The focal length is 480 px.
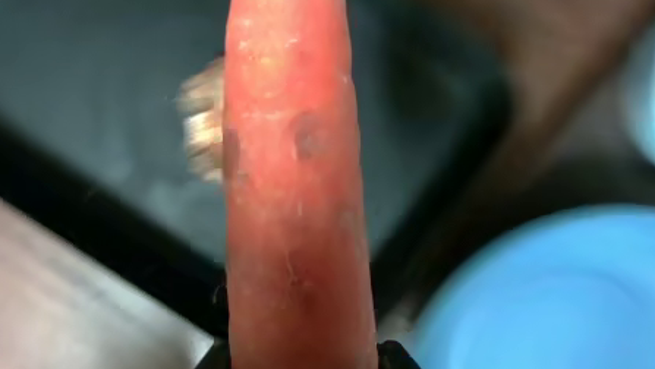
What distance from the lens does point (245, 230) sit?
0.260 ft

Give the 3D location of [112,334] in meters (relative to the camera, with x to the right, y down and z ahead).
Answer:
(-0.127, 0.088, 0.272)

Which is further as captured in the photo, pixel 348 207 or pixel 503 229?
pixel 503 229

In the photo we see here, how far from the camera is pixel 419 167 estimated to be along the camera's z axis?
0.858 feet

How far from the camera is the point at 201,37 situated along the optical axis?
0.818 ft

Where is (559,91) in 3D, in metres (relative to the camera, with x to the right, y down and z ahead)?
(0.123, -0.049, 0.259)

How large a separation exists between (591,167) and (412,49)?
0.118 meters

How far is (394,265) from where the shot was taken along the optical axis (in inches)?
10.55

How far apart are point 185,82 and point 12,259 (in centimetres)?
14.3

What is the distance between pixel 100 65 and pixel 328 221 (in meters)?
0.221

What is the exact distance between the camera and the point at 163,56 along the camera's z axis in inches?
9.84

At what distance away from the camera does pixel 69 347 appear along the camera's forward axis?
0.272 meters

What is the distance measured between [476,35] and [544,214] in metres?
0.104

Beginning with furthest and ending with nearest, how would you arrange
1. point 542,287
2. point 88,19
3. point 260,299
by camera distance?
point 542,287 → point 88,19 → point 260,299

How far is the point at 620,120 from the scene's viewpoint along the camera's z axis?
261 mm

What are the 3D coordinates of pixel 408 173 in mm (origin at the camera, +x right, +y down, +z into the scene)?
(44, -6, 262)

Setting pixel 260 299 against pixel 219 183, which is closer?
pixel 260 299

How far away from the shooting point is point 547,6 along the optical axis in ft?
0.830

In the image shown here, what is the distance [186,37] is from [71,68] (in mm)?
64

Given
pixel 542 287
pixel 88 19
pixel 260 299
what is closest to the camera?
pixel 260 299

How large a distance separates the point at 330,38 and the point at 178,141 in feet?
0.624

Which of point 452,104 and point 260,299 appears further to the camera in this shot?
point 452,104

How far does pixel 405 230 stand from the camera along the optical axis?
266mm
